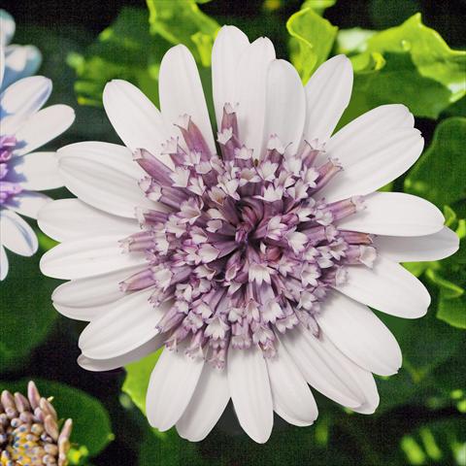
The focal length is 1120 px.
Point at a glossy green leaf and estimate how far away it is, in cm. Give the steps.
Position in the image: (310, 41)
Opposite edges: (306, 82), (311, 8)
Size in pixels = √((311 - 306)² + (82 - 8)²) = 74 px
True size ≈ 1.2 cm
Depth = focal length × true size / size in pixels = 1120 × 1.2 / 74 = 18.2 cm
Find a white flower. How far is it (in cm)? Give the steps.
Position in the image: (240, 242)
Opposite edges: (103, 370), (388, 105)
Size in pixels = √((388 - 103)² + (370 - 105)²) = 389 px
True size ≈ 5.5 cm
Depth = focal length × true size / size in pixels = 1120 × 5.5 / 389 = 15.8 cm
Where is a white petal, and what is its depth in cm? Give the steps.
Position in the image: (253, 93)
Opposite edges: (254, 156), (256, 39)
Size in pixels = √((256 - 254)² + (156 - 39)²) = 117 px
True size ≈ 1.6 cm
Depth = focal length × true size / size in pixels = 1120 × 1.6 / 117 = 15.3 cm
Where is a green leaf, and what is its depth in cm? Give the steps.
Position in the image: (119, 58)
Opposite edges: (76, 92), (150, 35)
Size in pixels = √((150 - 76)² + (92 - 35)²) = 93 px
True size ≈ 1.7 cm
Depth = focal length × true size / size in pixels = 1120 × 1.7 / 93 = 20.5 cm
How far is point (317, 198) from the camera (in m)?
0.157
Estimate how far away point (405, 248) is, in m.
0.158
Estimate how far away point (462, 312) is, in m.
0.187
